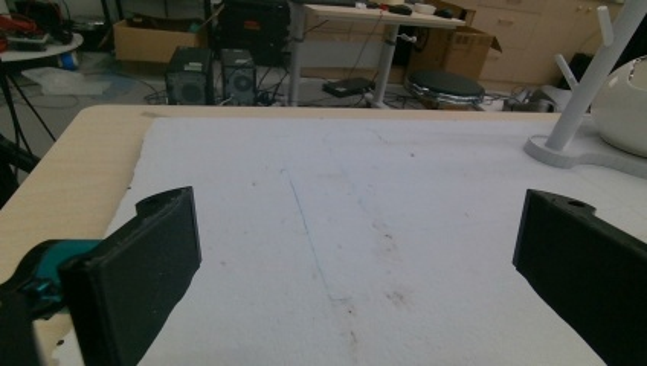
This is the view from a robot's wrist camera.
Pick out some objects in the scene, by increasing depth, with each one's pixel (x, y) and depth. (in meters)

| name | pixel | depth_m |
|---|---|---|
| white rounded appliance | [618, 110] | 0.404 |
| white mug tree | [569, 144] | 0.418 |
| black tripod | [16, 156] | 0.927 |
| round black stool | [440, 87] | 1.288 |
| black speaker | [189, 75] | 1.331 |
| black speaker | [238, 69] | 1.522 |
| white desk | [51, 49] | 2.010 |
| cardboard box | [157, 44] | 2.065 |
| cardboard box | [463, 51] | 2.159 |
| beige cabinet | [530, 34] | 2.490 |

